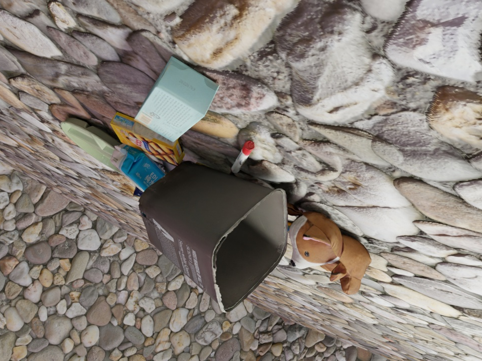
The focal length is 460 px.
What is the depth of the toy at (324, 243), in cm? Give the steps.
Edges: (288, 228), (366, 269)
Physical size ≈ 17.0 cm
Size in the image = √((366 - 288)² + (269 - 228)²) = 88 px
Distance from the camera = focal length · physical size / size in the image = 460 · 17.0 / 88 = 88.9 cm
